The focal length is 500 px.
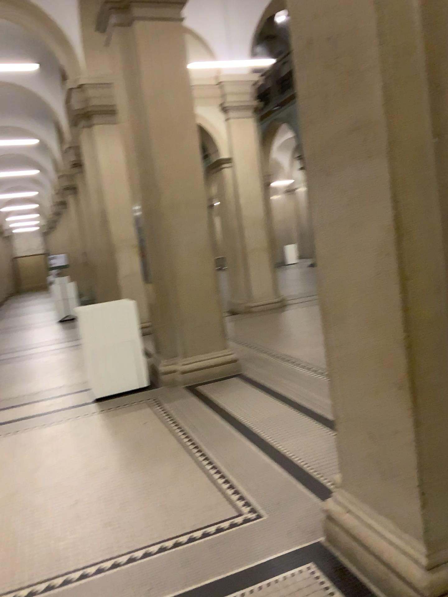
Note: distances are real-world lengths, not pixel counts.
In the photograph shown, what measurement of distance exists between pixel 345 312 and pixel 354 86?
0.87 meters

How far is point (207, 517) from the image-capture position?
2.76 meters

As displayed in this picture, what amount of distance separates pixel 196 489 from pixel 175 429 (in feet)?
3.62

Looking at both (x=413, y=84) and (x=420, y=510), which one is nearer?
(x=413, y=84)

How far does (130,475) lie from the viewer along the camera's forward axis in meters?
3.42

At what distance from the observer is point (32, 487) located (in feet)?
11.2

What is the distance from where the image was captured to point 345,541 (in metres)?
2.23

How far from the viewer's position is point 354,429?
7.02 feet

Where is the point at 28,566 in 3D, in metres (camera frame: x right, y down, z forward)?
(-1.00, 1.38, 2.53)

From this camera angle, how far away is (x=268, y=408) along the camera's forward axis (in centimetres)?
440

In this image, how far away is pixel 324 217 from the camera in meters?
2.10

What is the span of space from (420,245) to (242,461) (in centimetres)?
218

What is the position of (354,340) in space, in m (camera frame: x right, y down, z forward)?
(0.53, 0.18, 2.03)

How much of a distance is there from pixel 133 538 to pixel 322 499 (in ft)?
3.50

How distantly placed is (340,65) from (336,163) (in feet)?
1.15

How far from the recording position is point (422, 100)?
67.8 inches

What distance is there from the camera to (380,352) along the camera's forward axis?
1896mm

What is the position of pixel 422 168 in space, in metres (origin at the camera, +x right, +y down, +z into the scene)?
(0.70, -0.45, 1.75)

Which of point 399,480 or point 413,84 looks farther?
point 399,480

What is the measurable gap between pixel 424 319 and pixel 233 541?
1.54 metres
